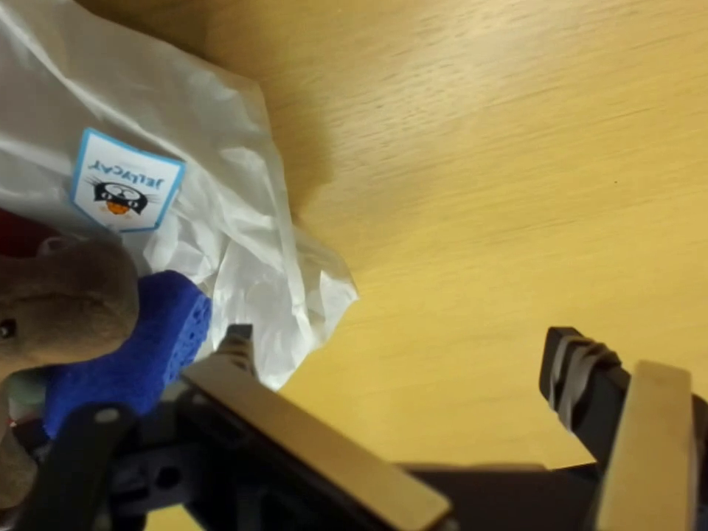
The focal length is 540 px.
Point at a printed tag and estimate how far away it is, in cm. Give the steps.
Location: (127, 181)
Edges: (74, 169), (170, 205)
Size in the image = sqrt((170 - 74)^2 + (205 - 169)^2) = 103 px
True size ≈ 3.4 cm
Depth = focal length * true size / size in the image = 540 * 3.4 / 103 = 17.8 cm
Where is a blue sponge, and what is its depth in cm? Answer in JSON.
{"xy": [149, 346], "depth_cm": 20.0}
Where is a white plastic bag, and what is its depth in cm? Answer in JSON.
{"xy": [221, 162], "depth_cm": 18.2}
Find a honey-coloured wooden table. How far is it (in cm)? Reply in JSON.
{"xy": [523, 170], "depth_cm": 29.3}
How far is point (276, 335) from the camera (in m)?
0.245
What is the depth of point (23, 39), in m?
0.156
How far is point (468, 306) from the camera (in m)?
0.397
